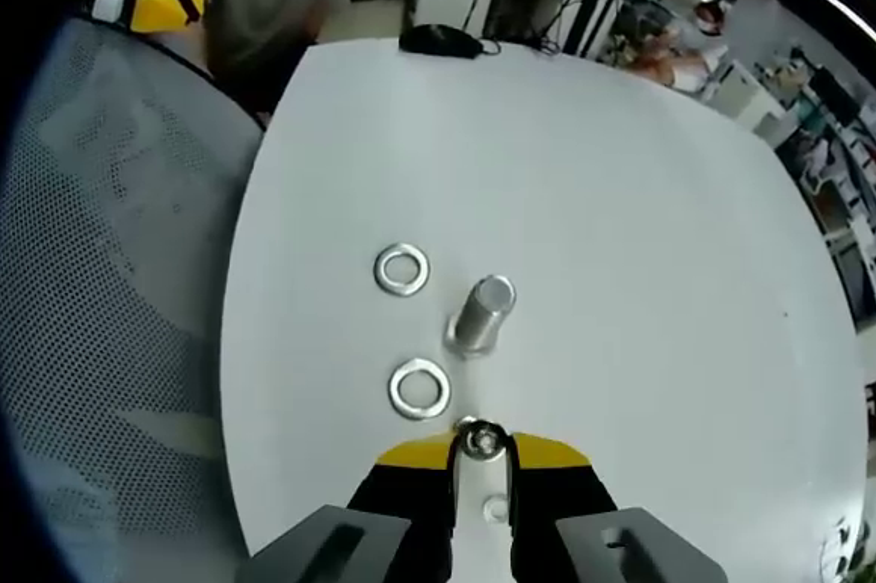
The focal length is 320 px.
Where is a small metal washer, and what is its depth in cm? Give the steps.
Position in the image: (397, 249)
Endpoints: (382, 289), (421, 250)
Apparent size = √((421 - 382)² + (289 - 250)²) = 55 px
Actual size ≈ 3.6 cm
Distance = focal length × actual size / apparent size = 320 × 3.6 / 55 = 20.9 cm
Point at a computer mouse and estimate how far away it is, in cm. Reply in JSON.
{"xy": [444, 41], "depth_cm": 31.9}
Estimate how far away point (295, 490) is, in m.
0.140
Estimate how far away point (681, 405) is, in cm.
20.0
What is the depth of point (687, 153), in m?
0.352
